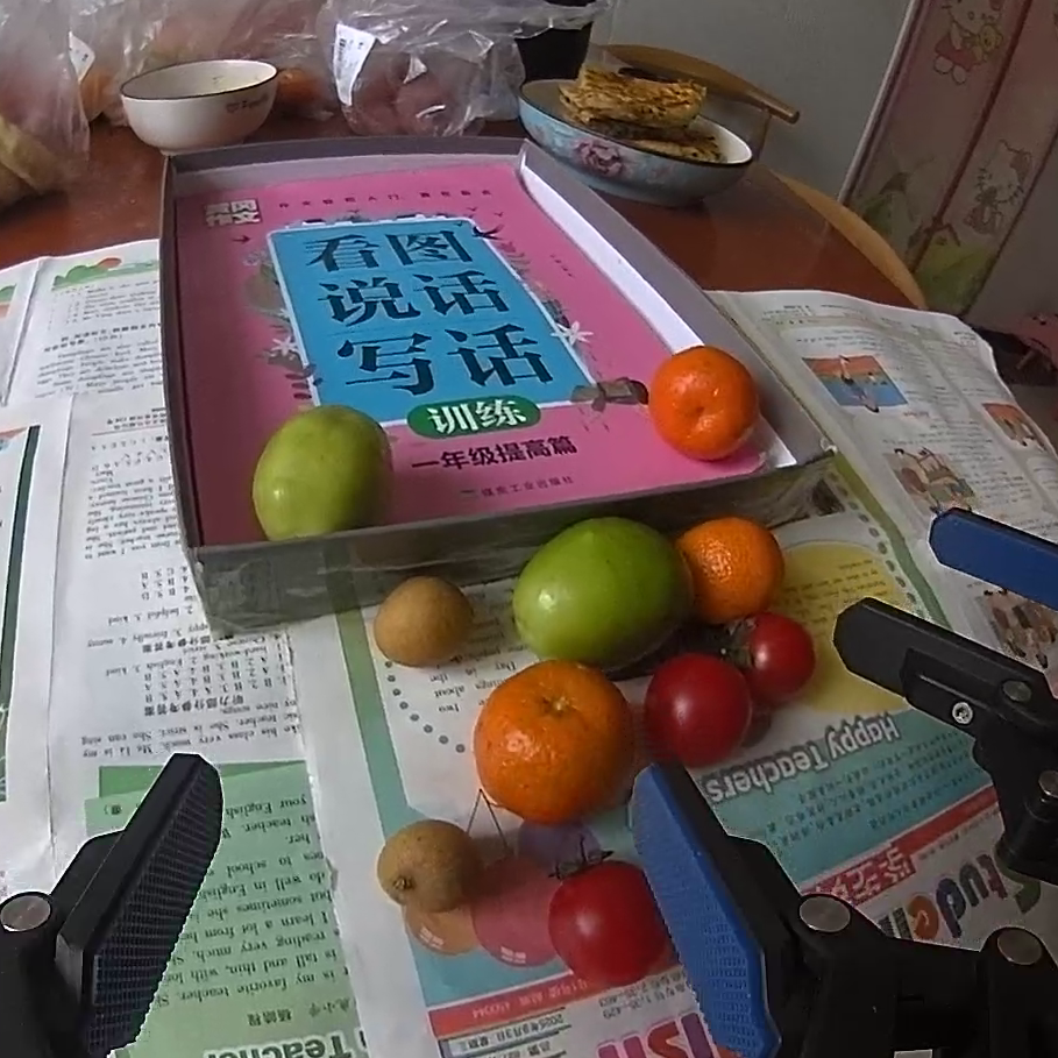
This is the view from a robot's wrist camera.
If this photo were flipped left to right, which half would the green fruit at (320, 474) appear in, right or left?
right
If a detector's box for the green fruit at (320, 474) landed squarely on the orange at (702, 402), is the box displaced to the left or right of where it belongs?
right
